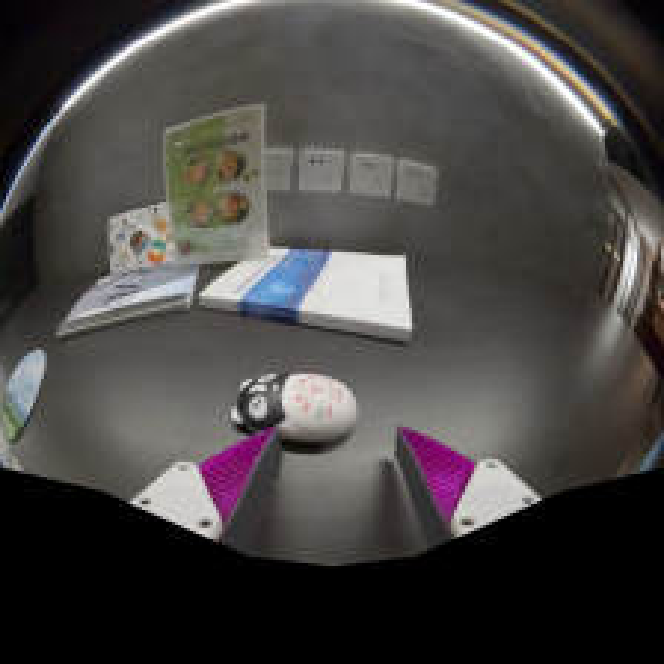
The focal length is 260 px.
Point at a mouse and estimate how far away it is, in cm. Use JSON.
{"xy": [303, 407], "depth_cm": 17.2}
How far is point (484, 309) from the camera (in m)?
0.418
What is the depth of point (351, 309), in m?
0.330
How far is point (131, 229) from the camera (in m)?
0.430
